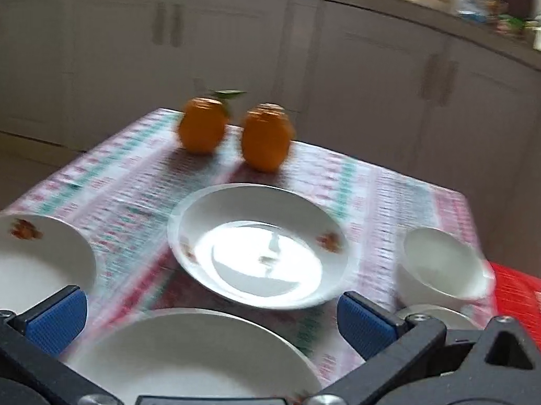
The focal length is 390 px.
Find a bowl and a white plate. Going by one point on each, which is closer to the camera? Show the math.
Bowl: at (439, 269), depth ~ 36.9 cm
White plate: at (259, 245), depth ~ 41.0 cm
Comparison: 36.9 < 41.0
Closer to the camera: bowl
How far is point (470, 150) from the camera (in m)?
1.010
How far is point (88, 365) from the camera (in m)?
0.240
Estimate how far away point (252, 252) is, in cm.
40.0
